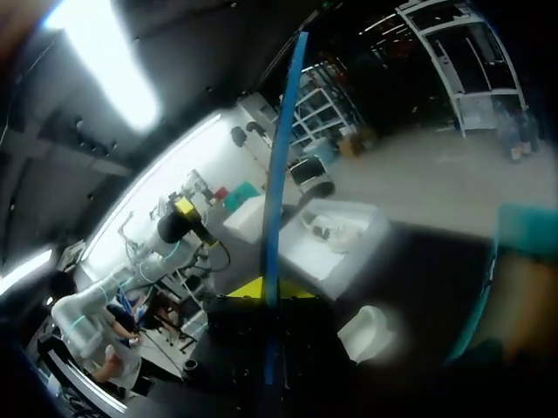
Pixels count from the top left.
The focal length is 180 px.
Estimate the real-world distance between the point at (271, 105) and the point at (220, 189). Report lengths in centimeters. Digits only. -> 283.2
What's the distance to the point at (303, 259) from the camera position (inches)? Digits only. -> 27.0
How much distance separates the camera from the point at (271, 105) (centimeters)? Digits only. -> 467.8
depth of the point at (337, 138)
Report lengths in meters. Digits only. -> 3.584
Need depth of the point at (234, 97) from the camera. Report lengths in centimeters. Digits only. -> 429.8
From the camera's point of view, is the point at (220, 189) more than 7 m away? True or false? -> false
